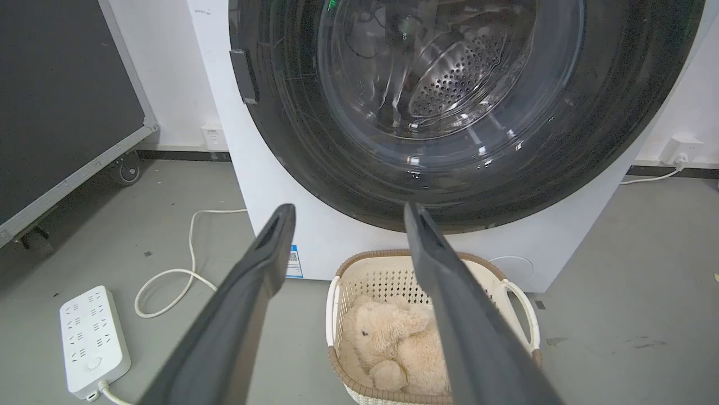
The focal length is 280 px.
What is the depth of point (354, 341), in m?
0.431
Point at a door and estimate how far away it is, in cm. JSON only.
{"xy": [314, 169], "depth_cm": 38.8}
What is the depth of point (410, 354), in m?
0.411
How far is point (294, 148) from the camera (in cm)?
37.3
